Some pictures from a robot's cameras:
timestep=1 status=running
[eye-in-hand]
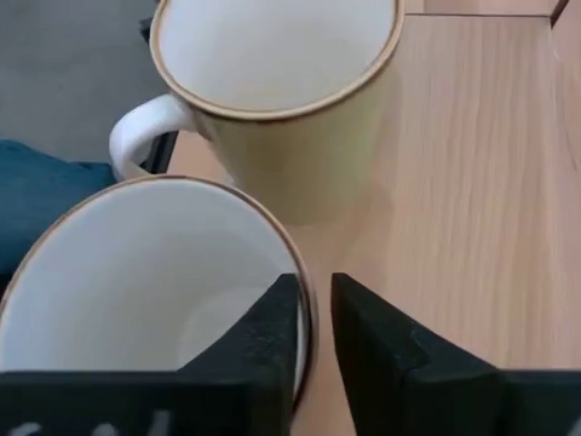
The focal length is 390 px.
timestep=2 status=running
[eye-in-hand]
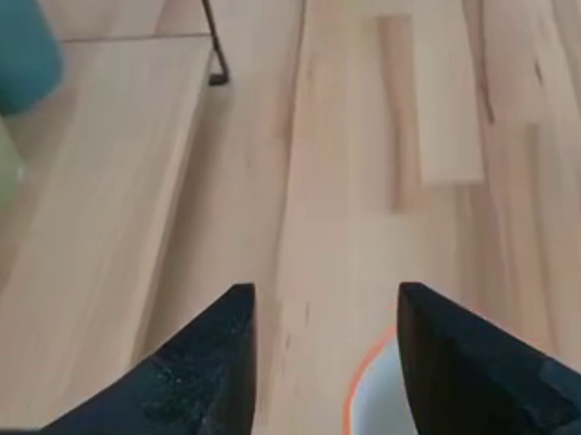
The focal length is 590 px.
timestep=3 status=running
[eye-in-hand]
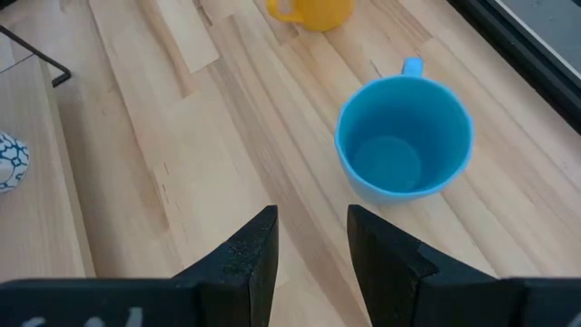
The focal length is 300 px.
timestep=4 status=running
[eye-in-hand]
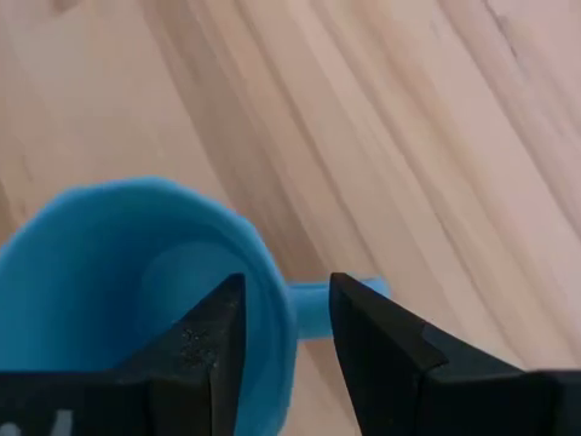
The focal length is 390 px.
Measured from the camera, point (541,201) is eight inches away.
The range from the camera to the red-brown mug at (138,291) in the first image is five inches.
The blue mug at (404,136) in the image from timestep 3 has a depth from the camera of eleven inches.
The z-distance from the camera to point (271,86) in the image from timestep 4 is eight inches.
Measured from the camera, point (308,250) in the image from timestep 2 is fifteen inches away.
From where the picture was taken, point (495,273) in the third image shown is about ten inches away.
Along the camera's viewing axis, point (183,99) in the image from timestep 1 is five inches out.
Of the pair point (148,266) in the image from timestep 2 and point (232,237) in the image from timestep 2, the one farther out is point (232,237) in the image from timestep 2.
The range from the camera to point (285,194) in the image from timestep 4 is eight inches.
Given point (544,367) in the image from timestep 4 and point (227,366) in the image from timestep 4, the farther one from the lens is point (544,367) in the image from timestep 4.
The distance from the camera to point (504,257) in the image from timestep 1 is nine inches.
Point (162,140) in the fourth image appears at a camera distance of eight inches.
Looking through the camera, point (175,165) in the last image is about eight inches away.
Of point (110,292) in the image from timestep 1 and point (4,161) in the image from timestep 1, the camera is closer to point (110,292) in the image from timestep 1.
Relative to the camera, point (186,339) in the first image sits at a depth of six inches.
